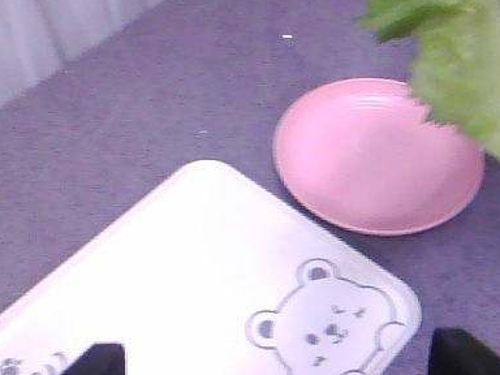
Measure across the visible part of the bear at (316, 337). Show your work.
True span ≈ 10.1 cm
Endpoints: (285, 369), (367, 287)
Span in the image = √((367 - 285)² + (369 - 287)²) = 116 px
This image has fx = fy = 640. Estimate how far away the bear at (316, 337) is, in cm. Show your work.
Depth = focal length · true span / span in the image = 640 · 10.1 / 116 = 55.7 cm
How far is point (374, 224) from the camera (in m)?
0.579
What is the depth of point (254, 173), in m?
0.634
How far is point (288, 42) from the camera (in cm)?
75.9
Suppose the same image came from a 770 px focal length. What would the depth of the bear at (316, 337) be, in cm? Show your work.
Depth = focal length · true span / span in the image = 770 · 10.1 / 116 = 67.0 cm
